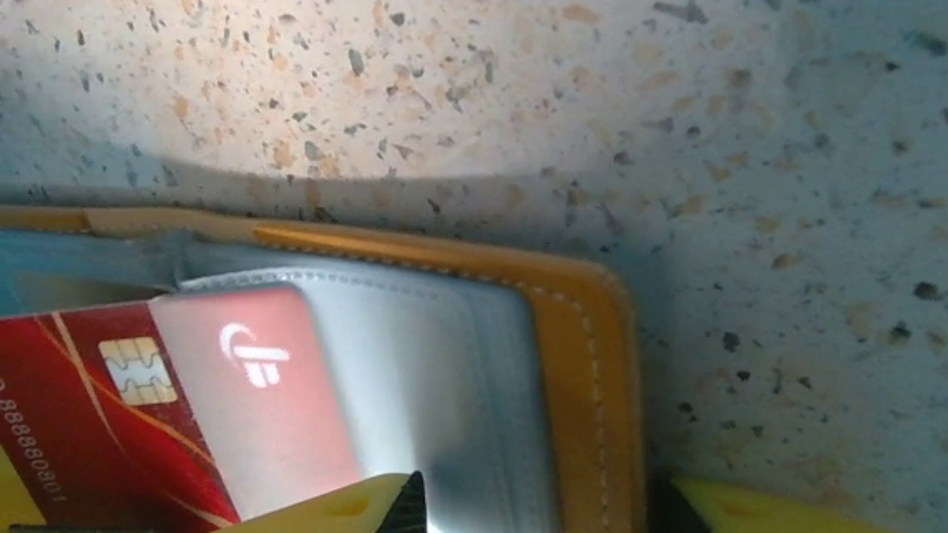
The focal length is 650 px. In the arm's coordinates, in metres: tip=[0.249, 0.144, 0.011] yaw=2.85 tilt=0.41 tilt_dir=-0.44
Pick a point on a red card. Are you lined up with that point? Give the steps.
Red card: at (100, 407)
Going straight down, the gripper lands at: (543, 505)
Gap right in the picture ≈ -0.076 m
Gap up in the picture ≈ 0.004 m
Picture right, in the arm's axes = (cos(yaw), sin(yaw)) = (cos(2.85), sin(2.85)) = (-0.958, 0.287)
Picture up, in the arm's axes = (-sin(yaw), cos(yaw)) = (-0.287, -0.958)
Move = gap right * picture right + gap up * picture up = -0.076 * (-0.958, 0.287) + 0.004 * (-0.287, -0.958) = (0.072, -0.026) m
New position = tip + move = (0.249, 0.144) + (0.072, -0.026) = (0.321, 0.118) m
Distance to move = sqrt(0.072^2 + (-0.026)^2) = 0.077 m
Lined up (within 0.02 m)? 0.077 >= 0.02, so no
